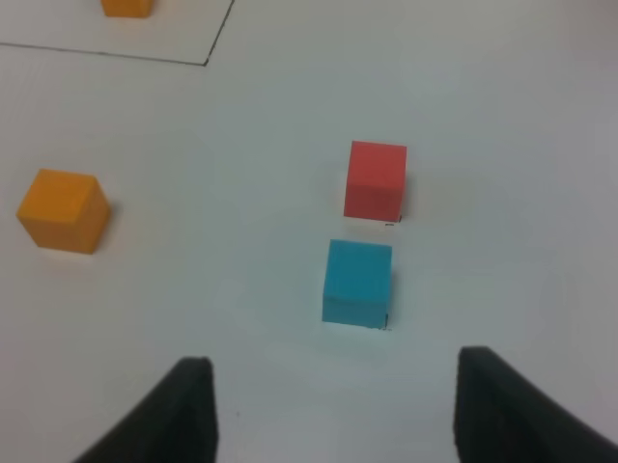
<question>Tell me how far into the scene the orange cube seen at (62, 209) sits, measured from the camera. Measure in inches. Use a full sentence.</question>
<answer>Along the camera's viewing axis, the orange cube seen at (62, 209) is 15.5 inches out.</answer>
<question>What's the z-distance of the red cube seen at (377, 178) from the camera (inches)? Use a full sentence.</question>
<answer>The red cube seen at (377, 178) has a depth from the camera of 16.2 inches.</answer>
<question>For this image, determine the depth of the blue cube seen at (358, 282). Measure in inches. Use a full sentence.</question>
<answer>The blue cube seen at (358, 282) sits 14.5 inches from the camera.</answer>
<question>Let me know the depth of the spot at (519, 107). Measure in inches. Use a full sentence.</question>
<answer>The distance from the camera to the spot at (519, 107) comes out to 20.3 inches.</answer>
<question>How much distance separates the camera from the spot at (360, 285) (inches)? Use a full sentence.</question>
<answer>The camera is separated from the spot at (360, 285) by 14.5 inches.</answer>
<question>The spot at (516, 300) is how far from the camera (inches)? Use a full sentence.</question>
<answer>Seen from the camera, the spot at (516, 300) lies at a depth of 16.1 inches.</answer>
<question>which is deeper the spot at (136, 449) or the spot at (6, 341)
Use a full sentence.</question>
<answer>Comparing the spot at (6, 341) and the spot at (136, 449), the more distant object is the spot at (6, 341).</answer>
